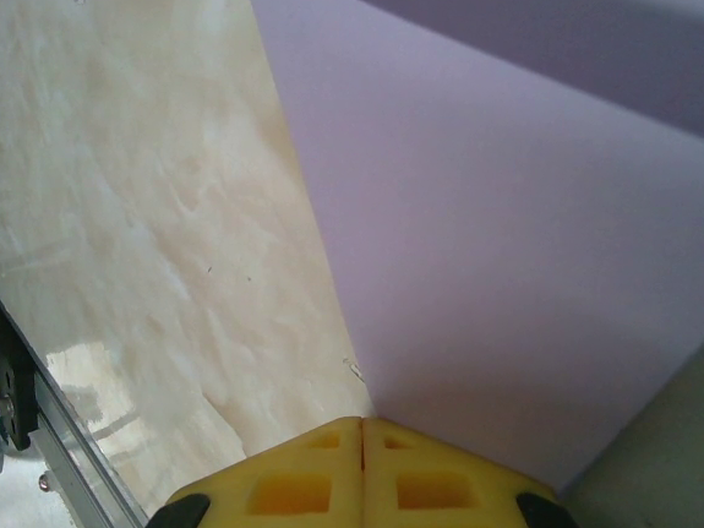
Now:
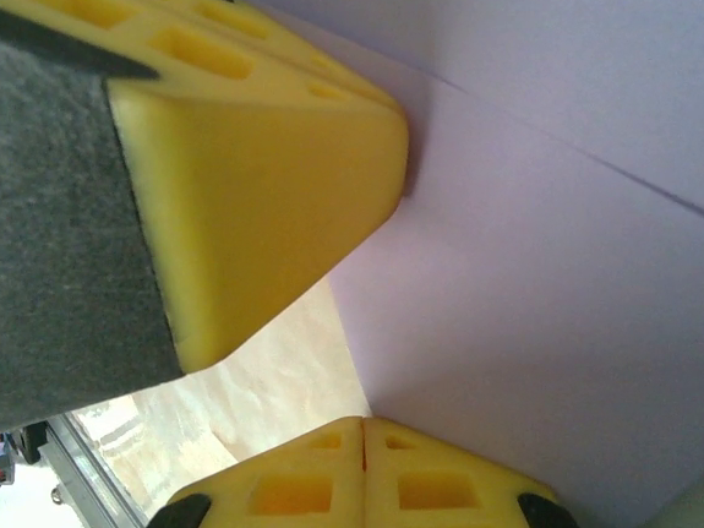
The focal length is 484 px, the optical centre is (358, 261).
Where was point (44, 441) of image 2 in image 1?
[35, 427]
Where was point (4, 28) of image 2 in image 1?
out of view
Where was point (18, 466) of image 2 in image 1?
[8, 457]
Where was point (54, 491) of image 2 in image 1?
[42, 478]
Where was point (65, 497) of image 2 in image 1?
[53, 484]
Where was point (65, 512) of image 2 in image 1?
[54, 503]
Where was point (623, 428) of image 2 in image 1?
[621, 336]
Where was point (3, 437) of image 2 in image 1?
out of view
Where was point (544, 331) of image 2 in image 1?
[540, 242]
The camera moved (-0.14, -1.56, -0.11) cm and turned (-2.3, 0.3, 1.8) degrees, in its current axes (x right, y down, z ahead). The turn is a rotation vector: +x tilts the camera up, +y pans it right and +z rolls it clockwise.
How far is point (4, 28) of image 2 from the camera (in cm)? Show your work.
In image 1: out of view, so can't triangulate
Depth by eye ≈ 3.5 cm
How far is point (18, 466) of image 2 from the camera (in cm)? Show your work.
In image 1: (8, 457)
Lens distortion: small
Without the rotation = (8, 457) rotated by (2.3, -0.3, -1.8) degrees = (16, 446)
Parallax in y = 446 - 466 = -20 px
Pixels from centre = 446 - 261 = 185 px
Depth = (focal length · move down - pixels from centre · move ahead) / parallax = (484 · (-1.56) - 185 · (-0.11)) / (-20) = (-755.04 - (-20.35)) / (-20) = -734.69 / (-20) = 36.7 cm
